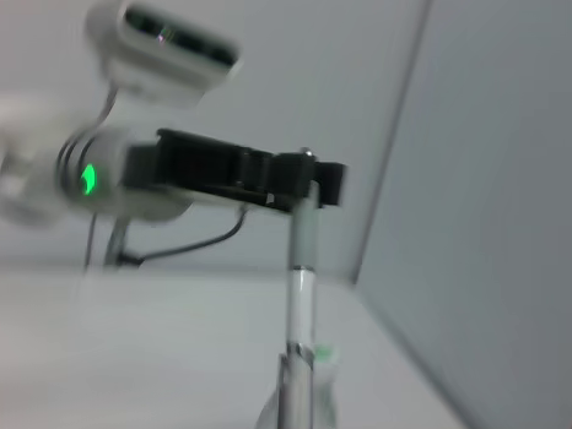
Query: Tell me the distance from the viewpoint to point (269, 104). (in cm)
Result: Point (269, 104) has a depth from the camera of 88.9 cm.
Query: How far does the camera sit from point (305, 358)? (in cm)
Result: The distance between the lens and point (305, 358) is 49.1 cm.
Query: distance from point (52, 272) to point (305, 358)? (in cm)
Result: distance from point (52, 272) to point (305, 358) is roughly 51.6 cm
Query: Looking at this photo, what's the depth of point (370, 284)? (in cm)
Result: From where the picture was taken, point (370, 284) is about 97.5 cm away.
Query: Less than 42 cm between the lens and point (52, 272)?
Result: Nope.
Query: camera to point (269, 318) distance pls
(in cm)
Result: From the look of it, point (269, 318) is 93.2 cm from the camera.
